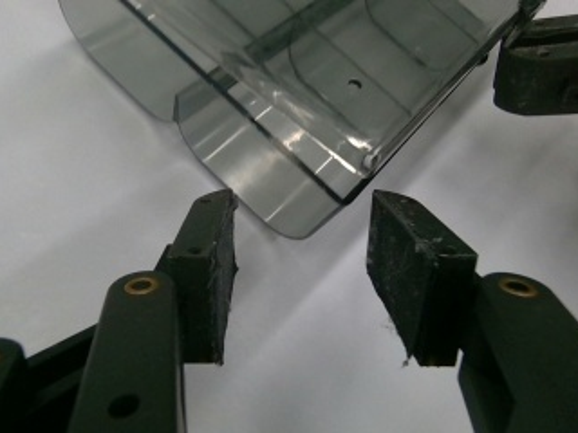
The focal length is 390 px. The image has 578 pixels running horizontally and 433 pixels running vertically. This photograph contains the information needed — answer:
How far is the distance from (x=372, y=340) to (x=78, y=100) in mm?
136

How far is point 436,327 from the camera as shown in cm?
7.4

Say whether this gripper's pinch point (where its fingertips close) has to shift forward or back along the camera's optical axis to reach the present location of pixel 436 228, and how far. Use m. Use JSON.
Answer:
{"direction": "back", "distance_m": 0.033}

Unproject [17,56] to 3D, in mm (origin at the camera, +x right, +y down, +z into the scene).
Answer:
(-100, -59, 137)

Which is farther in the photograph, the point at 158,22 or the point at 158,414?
the point at 158,22

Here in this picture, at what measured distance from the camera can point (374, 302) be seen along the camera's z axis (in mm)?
143

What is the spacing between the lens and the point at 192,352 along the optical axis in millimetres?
73

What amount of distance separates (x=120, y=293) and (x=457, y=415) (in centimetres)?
12.5

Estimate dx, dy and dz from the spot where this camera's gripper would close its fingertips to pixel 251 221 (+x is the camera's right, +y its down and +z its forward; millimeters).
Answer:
(-16, 0, 27)

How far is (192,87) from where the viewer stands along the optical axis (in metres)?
0.124

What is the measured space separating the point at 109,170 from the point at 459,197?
0.466ft

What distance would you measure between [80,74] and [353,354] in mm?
141

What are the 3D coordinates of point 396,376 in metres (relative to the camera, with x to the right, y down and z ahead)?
(0.036, 0.055, 0.136)

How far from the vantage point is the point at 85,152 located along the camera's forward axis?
131mm

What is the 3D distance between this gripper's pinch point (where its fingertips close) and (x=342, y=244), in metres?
0.040

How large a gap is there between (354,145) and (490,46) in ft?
0.187

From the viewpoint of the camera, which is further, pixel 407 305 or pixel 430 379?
pixel 430 379

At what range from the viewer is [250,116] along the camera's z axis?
102 mm

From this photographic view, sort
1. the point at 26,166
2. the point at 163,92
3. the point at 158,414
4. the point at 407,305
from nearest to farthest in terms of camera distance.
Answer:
the point at 158,414 → the point at 407,305 → the point at 26,166 → the point at 163,92

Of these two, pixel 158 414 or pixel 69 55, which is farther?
pixel 69 55

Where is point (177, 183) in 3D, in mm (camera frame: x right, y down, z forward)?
(-39, -12, 136)

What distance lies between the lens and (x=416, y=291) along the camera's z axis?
7.5 cm

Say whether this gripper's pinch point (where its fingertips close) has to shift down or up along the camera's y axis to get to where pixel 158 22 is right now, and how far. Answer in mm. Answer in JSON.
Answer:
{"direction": "up", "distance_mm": 55}

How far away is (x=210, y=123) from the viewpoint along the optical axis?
0.473 ft

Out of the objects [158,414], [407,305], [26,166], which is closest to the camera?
[158,414]

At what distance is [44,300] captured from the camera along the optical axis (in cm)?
11.2
